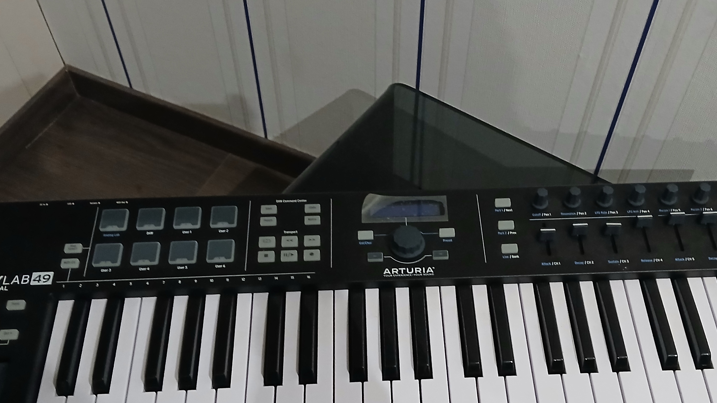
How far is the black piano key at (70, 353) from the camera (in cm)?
62.2
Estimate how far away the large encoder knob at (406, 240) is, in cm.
66.4
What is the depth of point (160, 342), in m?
0.620
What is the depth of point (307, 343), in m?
0.626
